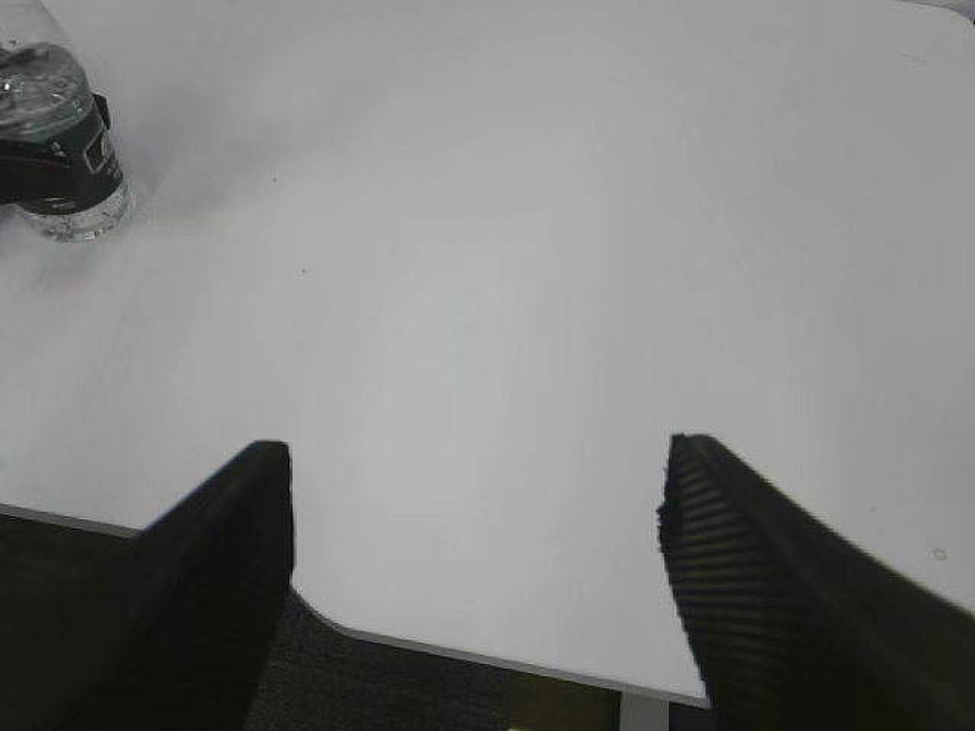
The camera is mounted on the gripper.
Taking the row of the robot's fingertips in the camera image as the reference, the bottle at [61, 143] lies above it.
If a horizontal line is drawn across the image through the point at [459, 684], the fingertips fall above it.
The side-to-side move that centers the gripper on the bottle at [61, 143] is 21.4 cm left.
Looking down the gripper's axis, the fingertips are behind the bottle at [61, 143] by 30.5 cm.
